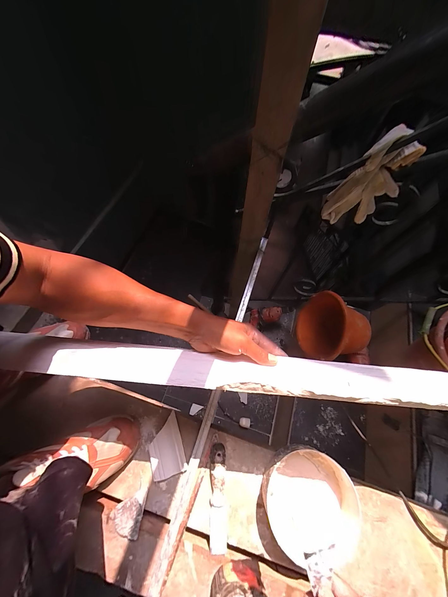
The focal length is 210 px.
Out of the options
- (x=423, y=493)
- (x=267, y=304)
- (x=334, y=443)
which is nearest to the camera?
(x=423, y=493)

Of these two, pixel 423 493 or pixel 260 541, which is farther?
pixel 423 493

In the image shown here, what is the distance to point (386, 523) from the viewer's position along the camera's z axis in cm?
45.5

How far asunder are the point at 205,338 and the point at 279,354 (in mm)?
133

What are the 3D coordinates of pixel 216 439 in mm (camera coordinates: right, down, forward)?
(-16, 325, 493)

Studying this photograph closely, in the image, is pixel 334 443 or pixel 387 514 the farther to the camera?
pixel 334 443

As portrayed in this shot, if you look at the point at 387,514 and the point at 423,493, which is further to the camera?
the point at 423,493

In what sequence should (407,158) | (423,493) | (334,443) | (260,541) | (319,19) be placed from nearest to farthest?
(319,19) < (407,158) < (260,541) < (423,493) < (334,443)

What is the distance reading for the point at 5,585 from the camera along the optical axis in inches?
5.50

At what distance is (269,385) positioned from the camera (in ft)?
1.025

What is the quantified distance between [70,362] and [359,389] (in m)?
0.440

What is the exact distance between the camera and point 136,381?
0.320 m

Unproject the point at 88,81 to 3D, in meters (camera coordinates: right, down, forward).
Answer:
(-0.095, -0.152, 0.150)

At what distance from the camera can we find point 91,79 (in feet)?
0.479

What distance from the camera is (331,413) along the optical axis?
78.2 centimetres

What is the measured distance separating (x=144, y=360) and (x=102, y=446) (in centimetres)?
24.4

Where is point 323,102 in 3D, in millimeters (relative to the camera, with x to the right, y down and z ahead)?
(160, -315, 344)

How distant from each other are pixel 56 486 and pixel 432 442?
0.819 metres

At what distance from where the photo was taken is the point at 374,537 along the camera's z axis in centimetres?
45.0

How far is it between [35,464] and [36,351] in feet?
0.663

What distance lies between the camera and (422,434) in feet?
1.857

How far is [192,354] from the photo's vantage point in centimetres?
35.4

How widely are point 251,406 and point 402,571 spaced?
0.588m
